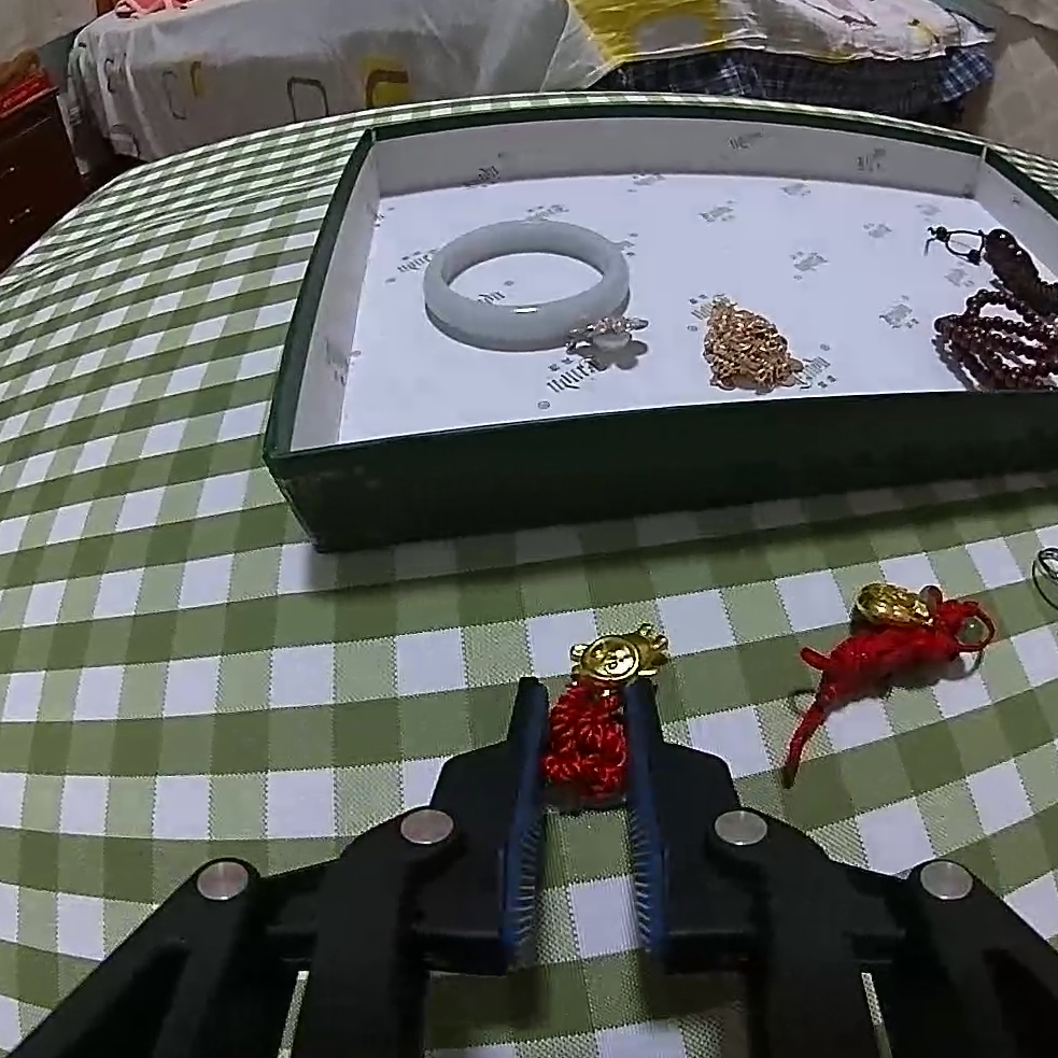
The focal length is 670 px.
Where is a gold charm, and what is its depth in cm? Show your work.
Pixel: (614, 657)
Edges: (574, 671), (666, 644)
Size in the image = sqrt((666 - 574)^2 + (671 - 644)^2) = 96 px
True size: about 2.0 cm
Distance from the camera = focal length * true size / size in the image = 670 * 2.0 / 96 = 14.0 cm
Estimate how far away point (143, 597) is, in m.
0.143
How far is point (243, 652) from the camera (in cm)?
13.6
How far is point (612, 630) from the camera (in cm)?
14.2
